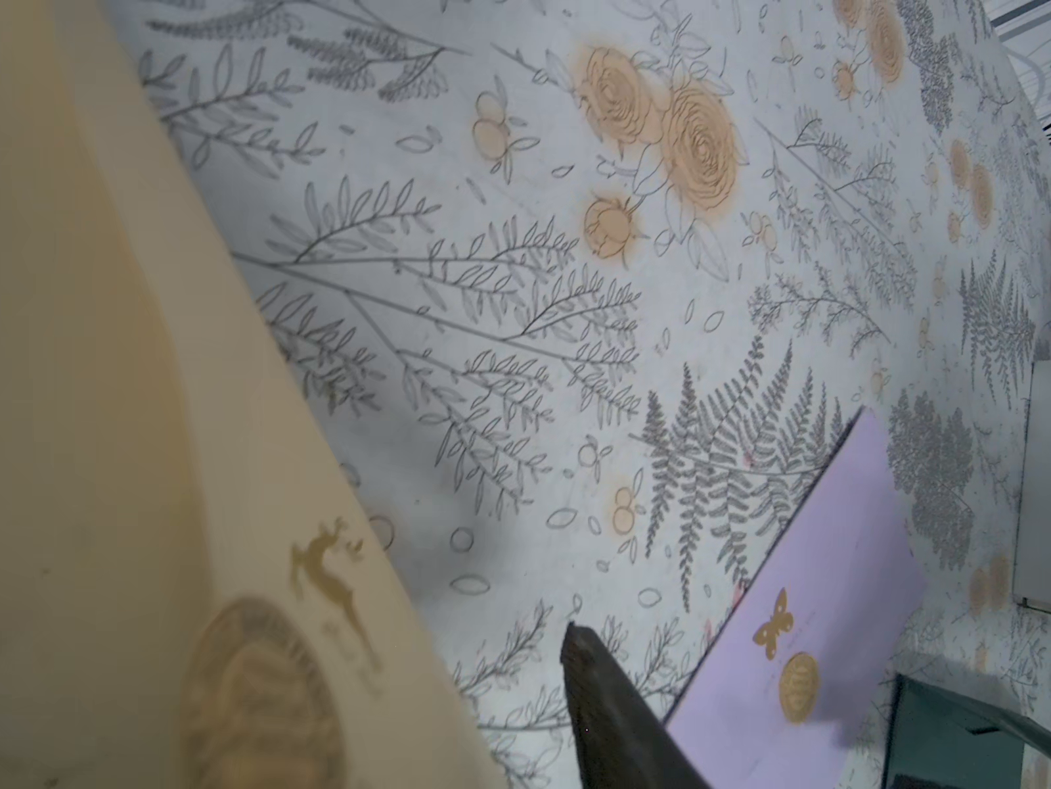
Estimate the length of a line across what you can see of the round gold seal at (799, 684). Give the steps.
Physical size: about 2.7 cm
Opposite edges: (799, 652), (799, 722)
Apparent size = 722 - 652 = 70 px
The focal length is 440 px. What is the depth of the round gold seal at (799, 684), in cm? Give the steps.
Depth = focal length * physical size / apparent size = 440 * 2.7 / 70 = 17.0 cm
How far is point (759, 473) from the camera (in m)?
0.170
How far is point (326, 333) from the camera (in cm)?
9.7
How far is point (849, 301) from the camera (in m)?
0.204
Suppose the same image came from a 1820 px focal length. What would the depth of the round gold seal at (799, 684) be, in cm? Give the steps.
Depth = focal length * physical size / apparent size = 1820 * 2.7 / 70 = 70.2 cm
